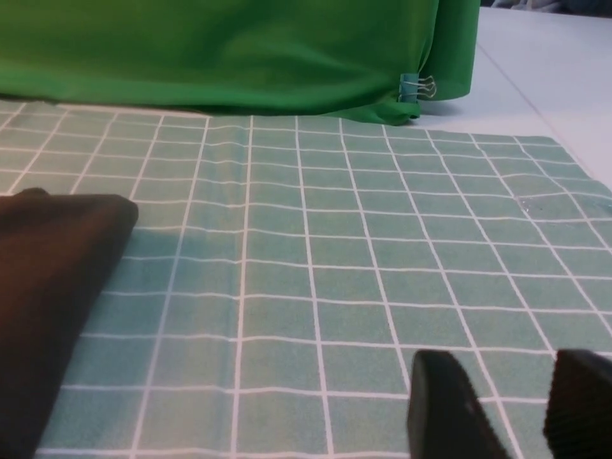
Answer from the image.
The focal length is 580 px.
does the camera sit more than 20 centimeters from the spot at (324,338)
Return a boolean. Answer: True
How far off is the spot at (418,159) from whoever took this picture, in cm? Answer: Roughly 60.5 centimeters from the viewpoint.
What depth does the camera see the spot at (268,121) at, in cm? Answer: Maybe 64.8 centimeters.
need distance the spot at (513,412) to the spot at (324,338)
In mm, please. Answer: Best guess: 118 millimeters.
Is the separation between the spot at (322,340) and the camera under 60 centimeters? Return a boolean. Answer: True
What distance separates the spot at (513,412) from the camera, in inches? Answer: The spot at (513,412) sits about 13.3 inches away.
